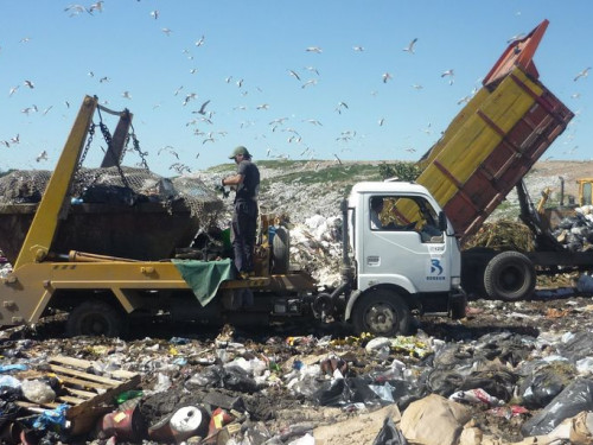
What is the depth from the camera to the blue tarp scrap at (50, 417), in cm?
496.5
